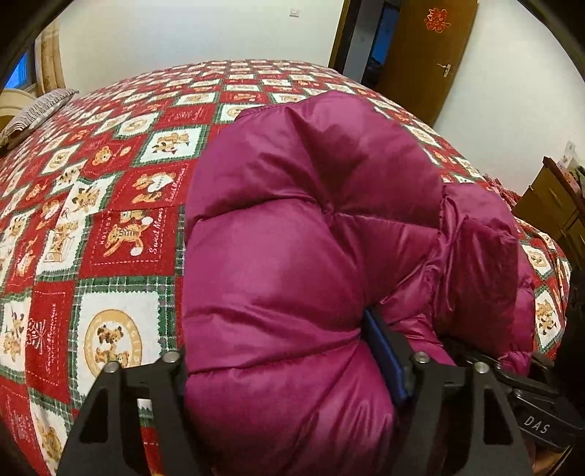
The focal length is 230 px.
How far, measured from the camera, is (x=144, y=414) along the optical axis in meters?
0.081

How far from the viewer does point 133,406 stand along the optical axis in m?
0.058

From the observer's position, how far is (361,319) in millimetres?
101

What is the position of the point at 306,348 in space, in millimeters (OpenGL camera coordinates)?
(4, -33, -75)

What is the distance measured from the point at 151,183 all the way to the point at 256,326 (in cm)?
19.4

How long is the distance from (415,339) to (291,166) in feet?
0.370

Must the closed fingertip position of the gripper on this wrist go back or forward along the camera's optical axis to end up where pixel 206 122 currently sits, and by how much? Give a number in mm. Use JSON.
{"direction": "forward", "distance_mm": 140}

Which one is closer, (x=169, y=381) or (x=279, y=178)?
(x=169, y=381)

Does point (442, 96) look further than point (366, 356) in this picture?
Yes

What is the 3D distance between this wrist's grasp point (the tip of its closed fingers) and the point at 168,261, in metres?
0.093

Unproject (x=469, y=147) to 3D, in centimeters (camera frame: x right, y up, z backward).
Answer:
(149.1, 89.8, -135.9)

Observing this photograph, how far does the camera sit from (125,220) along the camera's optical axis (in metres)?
0.155

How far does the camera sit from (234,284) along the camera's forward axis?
7.8 centimetres

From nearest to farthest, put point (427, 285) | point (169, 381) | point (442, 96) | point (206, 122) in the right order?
point (169, 381)
point (427, 285)
point (206, 122)
point (442, 96)

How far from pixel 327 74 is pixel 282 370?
93.0 centimetres

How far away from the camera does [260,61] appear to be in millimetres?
724

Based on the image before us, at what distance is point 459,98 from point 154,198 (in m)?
2.309

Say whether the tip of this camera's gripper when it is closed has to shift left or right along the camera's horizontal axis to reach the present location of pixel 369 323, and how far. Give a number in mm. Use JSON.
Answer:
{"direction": "right", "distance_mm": 35}

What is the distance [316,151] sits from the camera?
98 mm

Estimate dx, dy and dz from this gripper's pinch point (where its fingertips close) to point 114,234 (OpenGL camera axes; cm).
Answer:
(-15.0, 5.0, -1.5)

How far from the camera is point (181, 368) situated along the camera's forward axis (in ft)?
0.239

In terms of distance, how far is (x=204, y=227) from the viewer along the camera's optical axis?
96 mm

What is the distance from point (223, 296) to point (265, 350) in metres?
0.024

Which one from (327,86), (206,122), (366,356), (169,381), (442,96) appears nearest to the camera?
(169,381)

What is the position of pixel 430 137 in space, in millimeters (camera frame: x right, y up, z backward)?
(311, 263, -407)

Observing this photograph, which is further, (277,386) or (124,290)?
(124,290)
